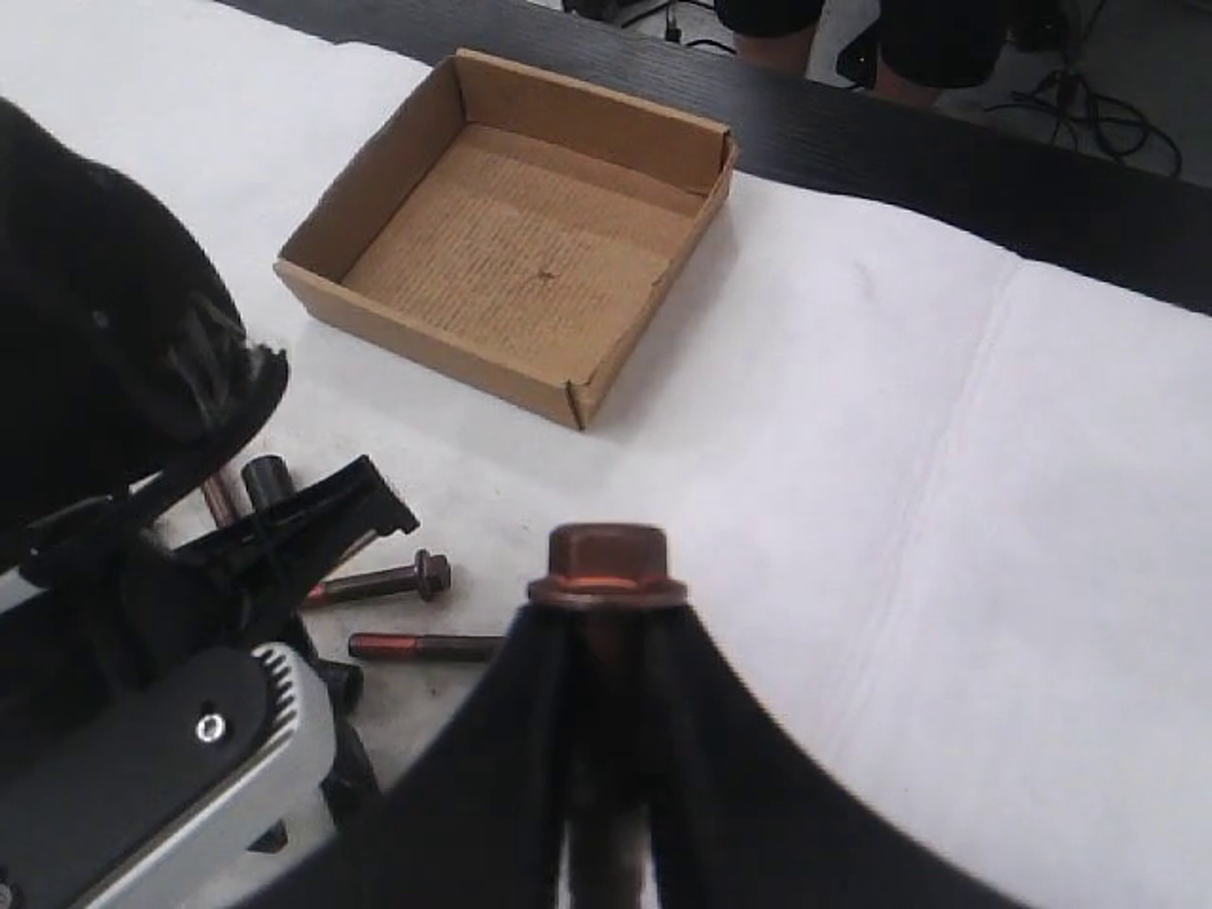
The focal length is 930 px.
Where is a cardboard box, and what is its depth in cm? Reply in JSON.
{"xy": [502, 377], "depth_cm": 38.9}
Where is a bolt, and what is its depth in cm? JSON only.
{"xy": [608, 563], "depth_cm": 11.3}
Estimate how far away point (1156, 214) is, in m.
0.43
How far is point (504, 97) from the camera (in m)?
0.47
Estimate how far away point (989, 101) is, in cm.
142.6
